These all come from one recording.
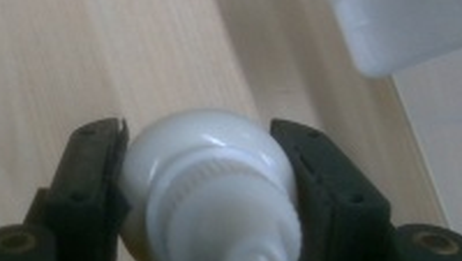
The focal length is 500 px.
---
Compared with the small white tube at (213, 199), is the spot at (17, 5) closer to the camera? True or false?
false
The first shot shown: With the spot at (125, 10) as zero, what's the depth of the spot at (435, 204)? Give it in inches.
1.3 inches
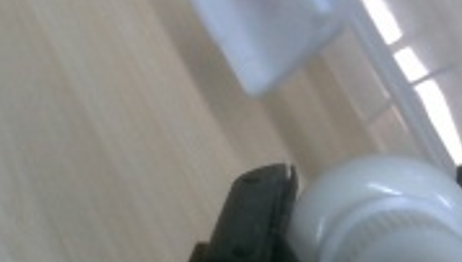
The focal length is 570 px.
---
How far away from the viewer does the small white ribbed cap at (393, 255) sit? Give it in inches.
2.7 inches
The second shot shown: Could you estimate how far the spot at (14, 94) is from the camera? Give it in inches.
10.5 inches
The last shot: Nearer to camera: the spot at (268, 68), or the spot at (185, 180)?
the spot at (268, 68)
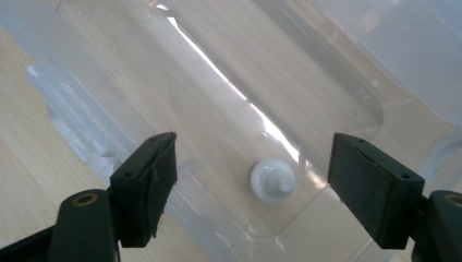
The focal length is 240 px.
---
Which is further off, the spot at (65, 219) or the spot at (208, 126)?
the spot at (208, 126)
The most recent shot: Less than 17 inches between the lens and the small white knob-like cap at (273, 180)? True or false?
true
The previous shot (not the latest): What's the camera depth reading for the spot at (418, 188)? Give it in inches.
3.2 inches
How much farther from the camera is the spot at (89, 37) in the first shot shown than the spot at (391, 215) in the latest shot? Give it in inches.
4.5 inches
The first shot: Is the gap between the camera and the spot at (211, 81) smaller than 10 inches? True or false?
true
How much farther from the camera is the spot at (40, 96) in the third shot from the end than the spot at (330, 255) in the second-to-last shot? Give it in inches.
4.0 inches
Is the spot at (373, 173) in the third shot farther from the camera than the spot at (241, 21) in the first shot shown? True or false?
false
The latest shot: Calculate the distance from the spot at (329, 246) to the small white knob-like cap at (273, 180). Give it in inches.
3.1 inches
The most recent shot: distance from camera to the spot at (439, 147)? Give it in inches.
8.8 inches
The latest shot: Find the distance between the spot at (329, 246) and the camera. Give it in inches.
8.4 inches
